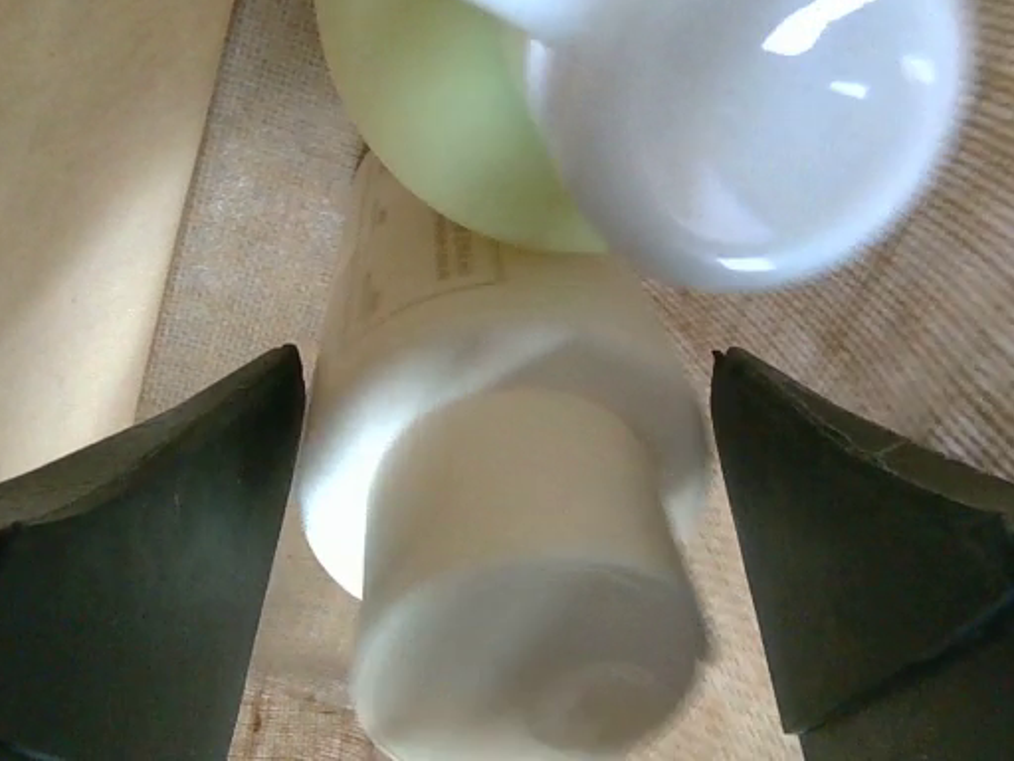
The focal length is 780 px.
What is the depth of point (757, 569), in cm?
12.5
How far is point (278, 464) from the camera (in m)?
0.14
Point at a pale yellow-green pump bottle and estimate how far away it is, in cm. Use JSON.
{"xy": [458, 106], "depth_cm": 10.6}
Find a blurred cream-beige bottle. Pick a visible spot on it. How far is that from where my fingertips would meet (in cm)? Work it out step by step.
Where the fingertips would meet: at (505, 375), depth ≈ 14.9 cm
Blurred cream-beige bottle: at (515, 563), depth ≈ 8.6 cm
Ahead = object depth - fingertip depth = 8.6 - 14.9 = -6.3 cm
Right of the fingertips ≈ 0.2 cm
Down from the fingertips ≈ 1.4 cm
Total distance = √(ahead² + right² + down²) = √((-6.3)² + 0.2² + 1.4²) = 6.5 cm
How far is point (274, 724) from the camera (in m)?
0.32
